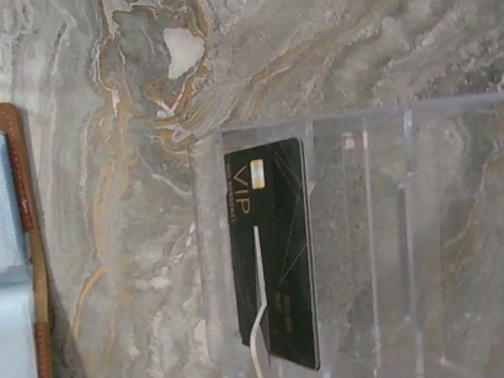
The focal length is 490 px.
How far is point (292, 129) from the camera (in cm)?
22.0
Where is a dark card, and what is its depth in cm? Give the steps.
Position in the image: (265, 173)
Opposite edges: (262, 145), (280, 357)
Size in pixels = √((280 − 262)² + (357 − 145)²) = 213 px
Physical size ≈ 8.5 cm
Depth = focal length × physical size ÷ size in pixels = 490 × 8.5 ÷ 213 = 19.6 cm
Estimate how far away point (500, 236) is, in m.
0.224
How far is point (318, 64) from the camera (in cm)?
21.7
